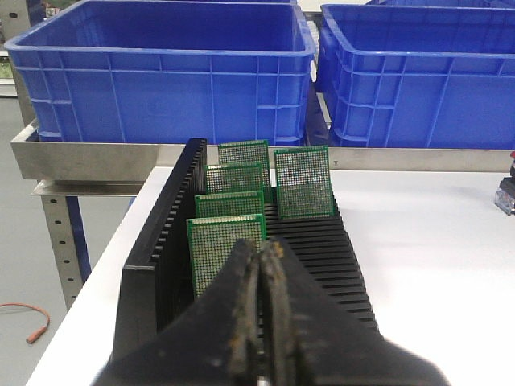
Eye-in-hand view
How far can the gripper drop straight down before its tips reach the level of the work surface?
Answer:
18.8cm.
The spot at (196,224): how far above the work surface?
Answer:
9.2cm.
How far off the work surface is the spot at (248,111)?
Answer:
8.9cm.
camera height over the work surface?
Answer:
27.2cm.
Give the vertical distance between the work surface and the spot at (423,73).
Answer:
15.0cm.
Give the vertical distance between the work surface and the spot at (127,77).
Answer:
13.3cm.
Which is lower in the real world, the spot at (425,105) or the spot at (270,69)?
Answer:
The spot at (425,105).
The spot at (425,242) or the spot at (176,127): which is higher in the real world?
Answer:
The spot at (176,127).
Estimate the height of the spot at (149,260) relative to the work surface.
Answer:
9.7cm.
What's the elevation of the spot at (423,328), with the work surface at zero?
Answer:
0.0cm.
